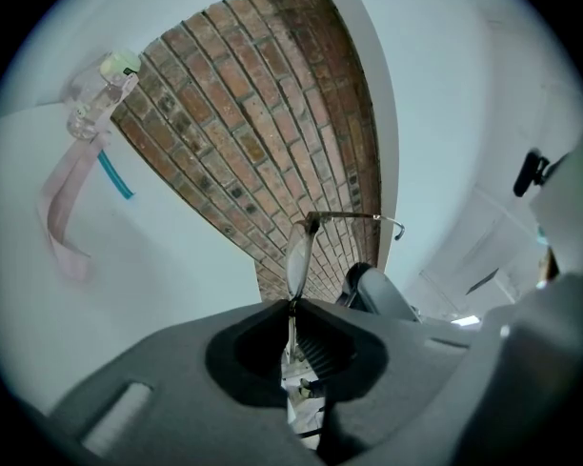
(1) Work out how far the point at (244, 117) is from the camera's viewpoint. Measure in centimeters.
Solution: 31
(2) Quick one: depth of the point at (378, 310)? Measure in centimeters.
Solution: 8
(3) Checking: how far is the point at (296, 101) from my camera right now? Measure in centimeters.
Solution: 33
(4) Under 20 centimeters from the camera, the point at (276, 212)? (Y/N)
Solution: N
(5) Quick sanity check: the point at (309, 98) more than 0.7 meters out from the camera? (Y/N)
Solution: N
